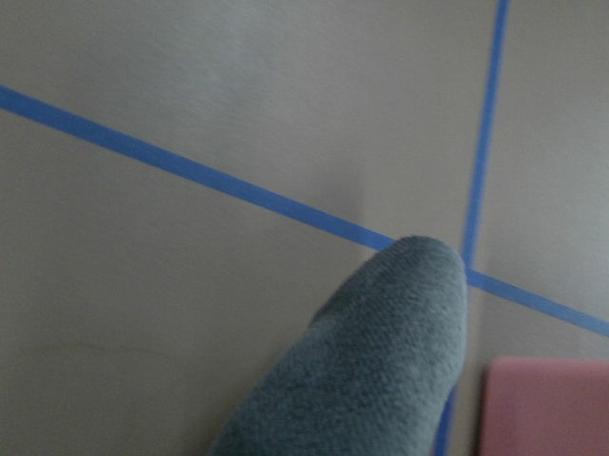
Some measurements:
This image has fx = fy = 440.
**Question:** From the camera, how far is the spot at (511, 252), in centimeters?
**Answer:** Approximately 29.4 centimeters.

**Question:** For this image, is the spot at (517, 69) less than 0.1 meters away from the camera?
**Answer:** No.

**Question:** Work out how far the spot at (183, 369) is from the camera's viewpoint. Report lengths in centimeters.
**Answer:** Approximately 20.5 centimeters.

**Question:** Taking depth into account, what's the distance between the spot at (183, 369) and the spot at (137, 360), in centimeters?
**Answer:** Approximately 2.1 centimeters.

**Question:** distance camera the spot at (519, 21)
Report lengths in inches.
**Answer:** Approximately 12.8 inches.

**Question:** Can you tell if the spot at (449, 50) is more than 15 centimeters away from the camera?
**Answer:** Yes.

